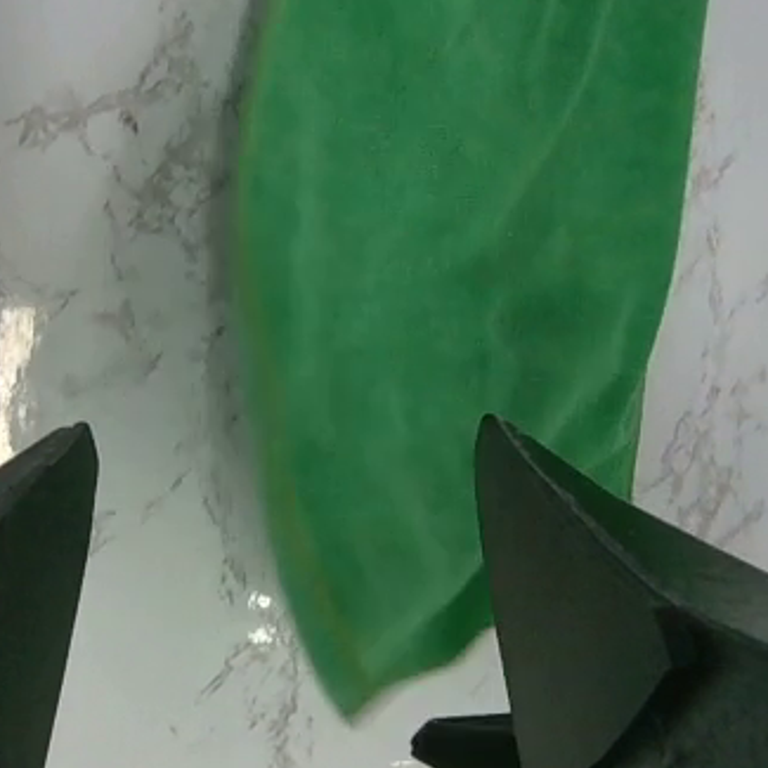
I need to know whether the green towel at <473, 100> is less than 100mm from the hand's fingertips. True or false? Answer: false
